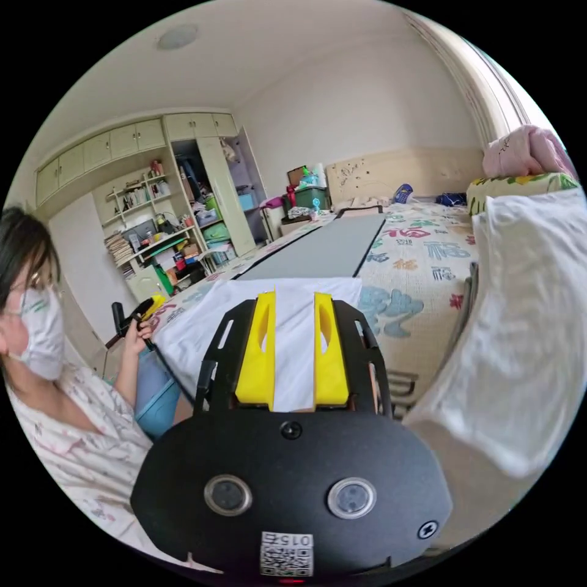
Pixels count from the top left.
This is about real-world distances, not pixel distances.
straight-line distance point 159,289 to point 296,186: 320cm
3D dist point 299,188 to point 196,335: 306cm
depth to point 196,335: 55cm
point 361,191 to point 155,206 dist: 412cm
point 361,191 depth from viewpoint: 247cm
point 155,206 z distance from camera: 267cm
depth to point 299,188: 272cm
